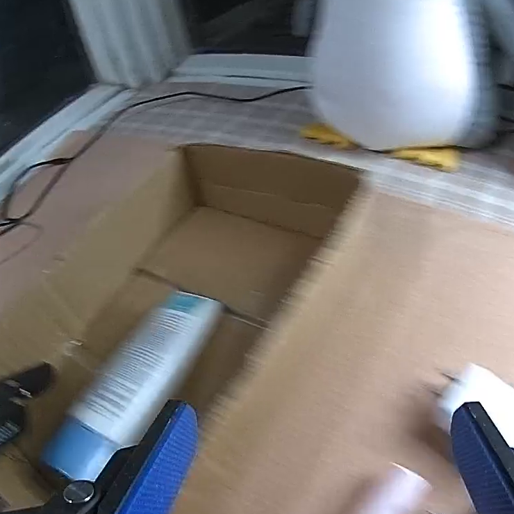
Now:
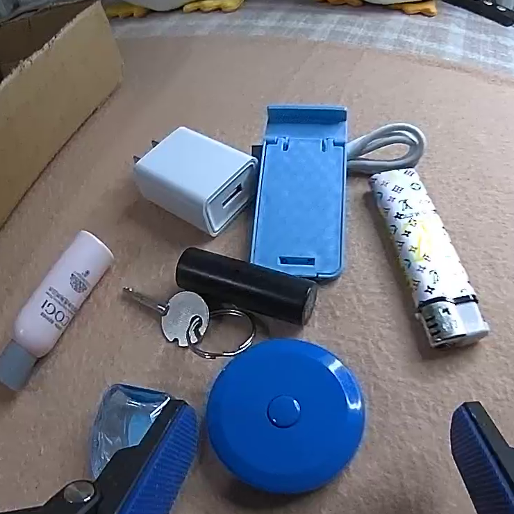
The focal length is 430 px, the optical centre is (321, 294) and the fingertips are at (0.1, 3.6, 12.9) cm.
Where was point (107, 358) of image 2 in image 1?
out of view
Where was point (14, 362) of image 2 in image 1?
out of view
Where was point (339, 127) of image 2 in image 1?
out of view
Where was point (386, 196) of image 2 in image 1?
out of view
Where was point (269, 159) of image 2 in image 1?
out of view
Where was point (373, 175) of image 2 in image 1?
out of view
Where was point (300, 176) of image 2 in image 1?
out of view
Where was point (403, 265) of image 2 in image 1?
out of view
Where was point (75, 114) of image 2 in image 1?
[339, 303]
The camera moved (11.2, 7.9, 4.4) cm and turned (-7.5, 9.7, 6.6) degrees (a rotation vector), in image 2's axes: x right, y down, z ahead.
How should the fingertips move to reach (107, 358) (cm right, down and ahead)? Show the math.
Match in image 1: out of view, so can't triangulate
Estimated depth ≈ 14.9 cm
Right of the camera ≈ -8.2 cm
Down from the camera ≈ 2.4 cm
Offset = (right, down, depth) − fingertips = (-8.2, 2.4, 14.9) − (0.1, 3.6, 12.9) = (-8.3, -1.2, 2.0) cm
Is that point where the fingertips would close? no
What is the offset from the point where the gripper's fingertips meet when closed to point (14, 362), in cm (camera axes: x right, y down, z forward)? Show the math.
Match in image 1: out of view, so can't triangulate
Estimated depth ≈ 13.5 cm
Right of the camera ≈ -12.0 cm
Down from the camera ≈ 2.6 cm
Offset = (right, down, depth) − fingertips = (-12.0, 2.6, 13.5) − (0.1, 3.6, 12.9) = (-12.1, -1.0, 0.6) cm
Is that point where the fingertips would close? no
